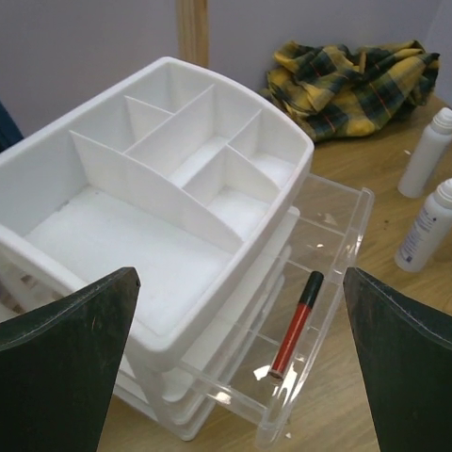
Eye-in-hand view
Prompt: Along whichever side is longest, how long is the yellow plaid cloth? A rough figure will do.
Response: 33 cm

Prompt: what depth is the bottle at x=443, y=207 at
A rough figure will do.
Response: 44 cm

